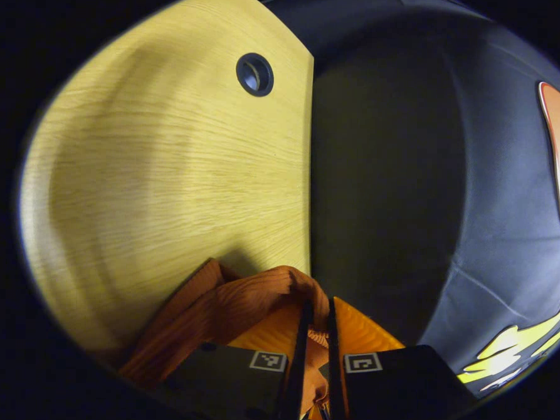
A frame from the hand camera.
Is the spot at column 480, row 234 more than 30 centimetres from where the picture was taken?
Nope.
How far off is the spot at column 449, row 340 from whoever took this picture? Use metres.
~0.124 metres.
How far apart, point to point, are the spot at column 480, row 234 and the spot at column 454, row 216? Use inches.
~1.4 inches.
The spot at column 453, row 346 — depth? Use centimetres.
~12.1 centimetres.
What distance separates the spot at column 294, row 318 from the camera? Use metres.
~0.104 metres.
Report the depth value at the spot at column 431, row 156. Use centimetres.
~13.6 centimetres.
